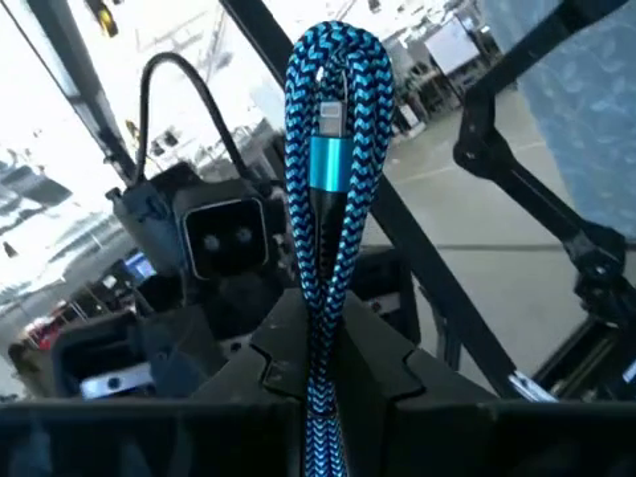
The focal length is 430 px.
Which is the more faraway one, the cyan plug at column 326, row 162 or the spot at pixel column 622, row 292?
The spot at pixel column 622, row 292
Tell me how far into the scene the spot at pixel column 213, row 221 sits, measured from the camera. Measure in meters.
0.232 meters
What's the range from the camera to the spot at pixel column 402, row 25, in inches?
209.2 inches
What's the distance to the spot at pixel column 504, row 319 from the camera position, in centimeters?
246.8 centimeters
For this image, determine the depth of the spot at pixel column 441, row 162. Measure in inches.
207.8 inches
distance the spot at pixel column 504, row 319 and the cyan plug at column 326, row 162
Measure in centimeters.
263.9 centimeters
